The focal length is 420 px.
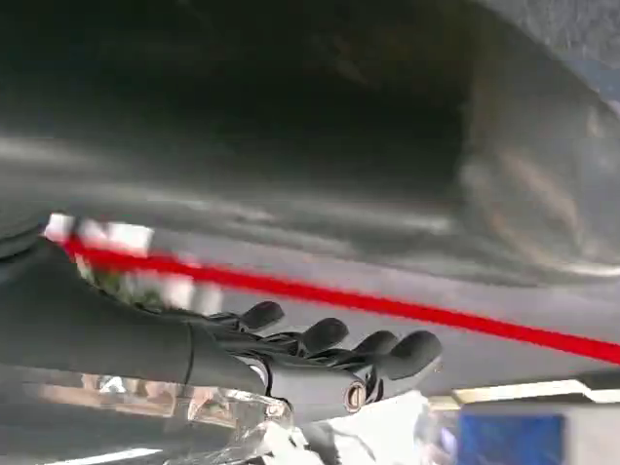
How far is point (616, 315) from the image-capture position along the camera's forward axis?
2.55 meters

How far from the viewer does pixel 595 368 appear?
3.57 meters

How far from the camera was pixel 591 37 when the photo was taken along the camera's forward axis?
3.223 ft

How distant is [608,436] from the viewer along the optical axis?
10.587 ft

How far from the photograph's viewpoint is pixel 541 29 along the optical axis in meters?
0.99

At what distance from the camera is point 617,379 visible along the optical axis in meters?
3.35

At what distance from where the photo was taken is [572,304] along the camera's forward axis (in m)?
2.55
